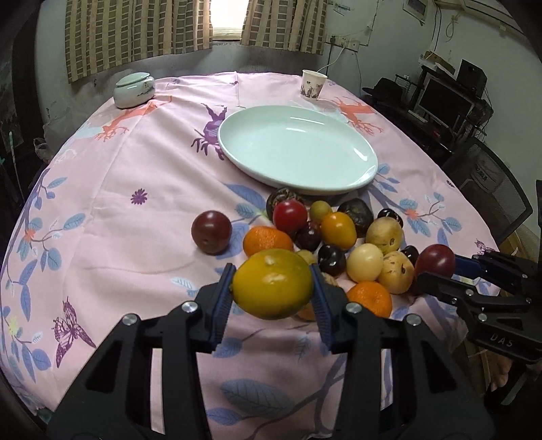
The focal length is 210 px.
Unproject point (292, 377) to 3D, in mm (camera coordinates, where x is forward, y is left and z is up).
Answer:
(119, -16, -121)

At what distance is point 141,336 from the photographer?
59mm

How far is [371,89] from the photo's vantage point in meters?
1.11

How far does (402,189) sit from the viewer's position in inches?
12.07

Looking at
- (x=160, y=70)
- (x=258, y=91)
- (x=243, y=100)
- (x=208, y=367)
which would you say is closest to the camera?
(x=208, y=367)

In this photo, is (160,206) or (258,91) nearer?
(160,206)

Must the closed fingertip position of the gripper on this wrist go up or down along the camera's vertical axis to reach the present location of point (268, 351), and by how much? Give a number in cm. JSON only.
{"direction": "down", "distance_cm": 7.0}

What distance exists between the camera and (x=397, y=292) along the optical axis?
17.4 cm

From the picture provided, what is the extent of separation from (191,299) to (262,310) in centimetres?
9.9

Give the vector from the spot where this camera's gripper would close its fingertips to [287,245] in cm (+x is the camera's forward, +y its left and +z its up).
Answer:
(4.7, -1.4, 0.8)

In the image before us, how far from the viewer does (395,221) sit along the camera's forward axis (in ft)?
0.66

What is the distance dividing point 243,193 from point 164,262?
0.12m

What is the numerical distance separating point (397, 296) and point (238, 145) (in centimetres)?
29.5

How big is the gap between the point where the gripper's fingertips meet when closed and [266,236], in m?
0.05

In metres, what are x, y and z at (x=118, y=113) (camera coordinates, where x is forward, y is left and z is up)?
(0.410, 0.423, 0.282)

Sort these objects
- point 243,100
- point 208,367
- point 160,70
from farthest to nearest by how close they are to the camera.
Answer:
point 160,70 > point 243,100 > point 208,367

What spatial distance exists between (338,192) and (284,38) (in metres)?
1.02

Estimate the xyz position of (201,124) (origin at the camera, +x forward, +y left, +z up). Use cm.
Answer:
(36.7, 13.8, 17.8)

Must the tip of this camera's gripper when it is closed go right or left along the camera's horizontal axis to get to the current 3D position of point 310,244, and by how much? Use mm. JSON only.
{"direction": "right", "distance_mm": 38}

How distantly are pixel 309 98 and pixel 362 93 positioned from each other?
105.5 cm

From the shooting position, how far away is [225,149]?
0.830 feet

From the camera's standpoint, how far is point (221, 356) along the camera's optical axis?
0.13 metres

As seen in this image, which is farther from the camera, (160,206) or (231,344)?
(160,206)

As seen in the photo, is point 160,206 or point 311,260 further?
point 160,206

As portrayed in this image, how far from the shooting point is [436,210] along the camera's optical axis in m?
0.28

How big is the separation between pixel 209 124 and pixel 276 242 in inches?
11.85

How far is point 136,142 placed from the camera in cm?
31.1
